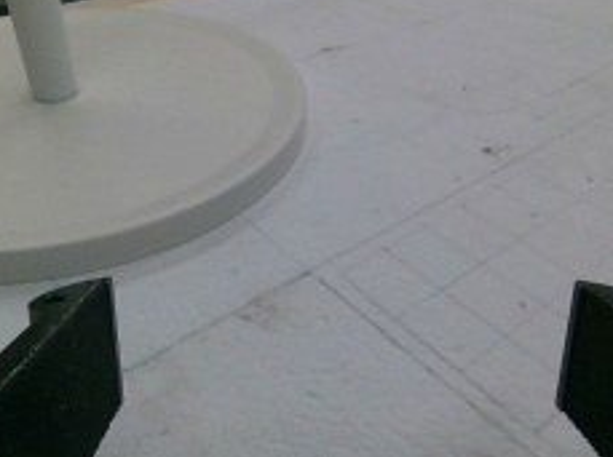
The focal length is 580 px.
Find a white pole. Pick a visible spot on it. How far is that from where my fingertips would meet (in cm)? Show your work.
Where the fingertips would meet: pixel (333, 321), depth ≈ 11.4 cm
White pole: pixel (41, 22), depth ≈ 22.0 cm
Ahead = object depth - fingertip depth = 22.0 - 11.4 = 10.6 cm
Right of the fingertips ≈ -10.2 cm
Down from the fingertips ≈ -10.7 cm
Total distance = sqrt(ahead^2 + right^2 + down^2) = sqrt(10.6^2 + (-10.2)^2 + (-10.7)^2) = 18.2 cm
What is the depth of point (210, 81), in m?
0.257
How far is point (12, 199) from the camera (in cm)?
19.1
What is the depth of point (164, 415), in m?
0.145
